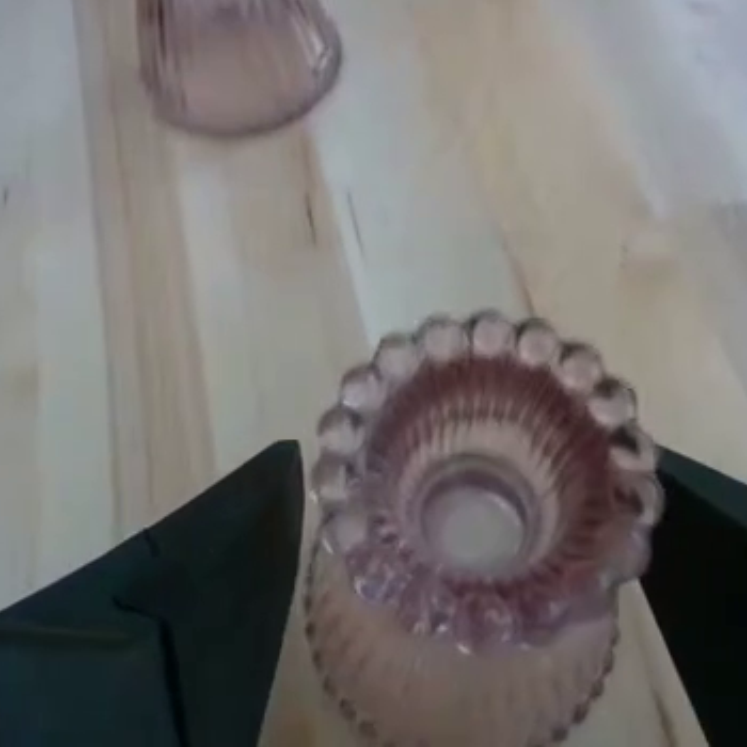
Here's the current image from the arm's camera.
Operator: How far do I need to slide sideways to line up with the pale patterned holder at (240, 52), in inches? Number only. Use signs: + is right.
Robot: -2.5
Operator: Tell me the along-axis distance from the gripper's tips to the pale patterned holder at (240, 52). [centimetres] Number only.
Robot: 13.3
